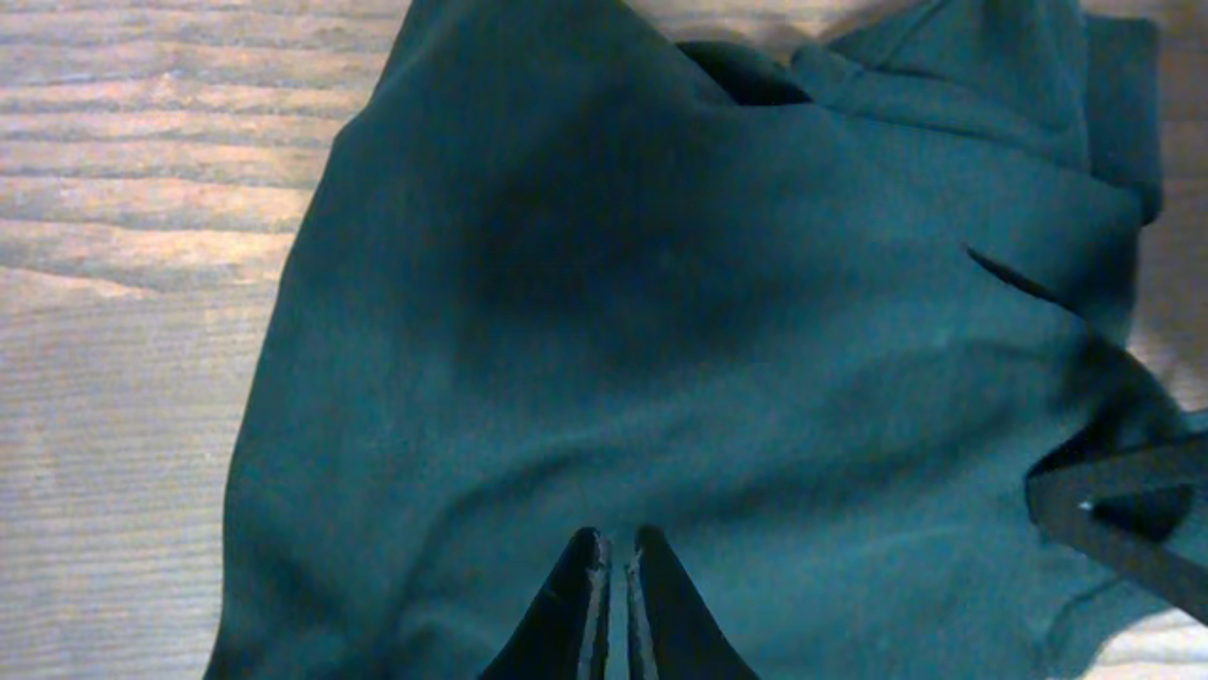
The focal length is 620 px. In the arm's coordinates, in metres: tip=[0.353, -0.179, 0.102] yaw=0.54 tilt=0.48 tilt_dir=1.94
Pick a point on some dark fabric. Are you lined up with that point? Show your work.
Dark fabric: at (706, 295)
Spot straight below the gripper: (578, 450)
Gap right in the image ~ 0.043 m
Gap up in the image ~ 0.050 m
Image right, in the arm's axes = (cos(yaw), sin(yaw)) = (cos(0.54), sin(0.54)) = (0.858, 0.514)
Image up, in the arm's axes = (-sin(yaw), cos(yaw)) = (-0.514, 0.858)
Move = gap right * image right + gap up * image up = 0.043 * (0.858, 0.514) + 0.050 * (-0.514, 0.858) = (0.011, 0.065) m
Target = tip + move = (0.353, -0.179) + (0.011, 0.065) = (0.364, -0.114) m
Length of the move = sqrt(0.011**2 + 0.065**2) = 0.066 m
Lined up (within 0.02 m)? 0.066 >= 0.02, so no
